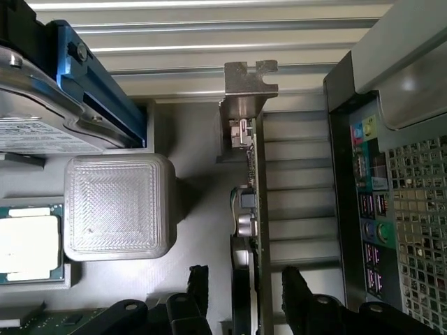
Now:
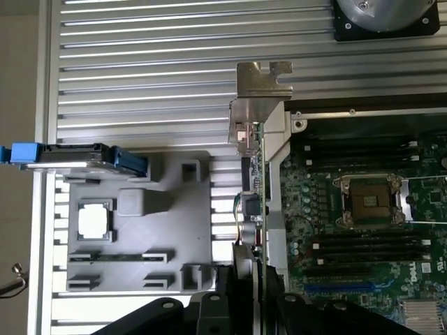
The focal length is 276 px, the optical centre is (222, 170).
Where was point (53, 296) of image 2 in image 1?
out of view
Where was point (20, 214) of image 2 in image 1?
out of view
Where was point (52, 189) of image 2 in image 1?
out of view
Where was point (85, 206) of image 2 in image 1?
[12, 212]
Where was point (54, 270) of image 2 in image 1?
out of view
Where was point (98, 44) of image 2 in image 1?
out of view
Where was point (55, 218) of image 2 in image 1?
out of view
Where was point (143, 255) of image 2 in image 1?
hidden
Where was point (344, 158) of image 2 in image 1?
out of view
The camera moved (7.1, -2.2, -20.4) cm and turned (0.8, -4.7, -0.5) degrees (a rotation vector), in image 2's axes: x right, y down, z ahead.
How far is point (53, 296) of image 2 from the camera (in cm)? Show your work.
In image 1: out of view, so can't triangulate
Estimated depth ≈ 41.9 cm
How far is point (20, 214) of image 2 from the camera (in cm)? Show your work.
In image 1: out of view, so can't triangulate
Estimated depth ≈ 128.2 cm
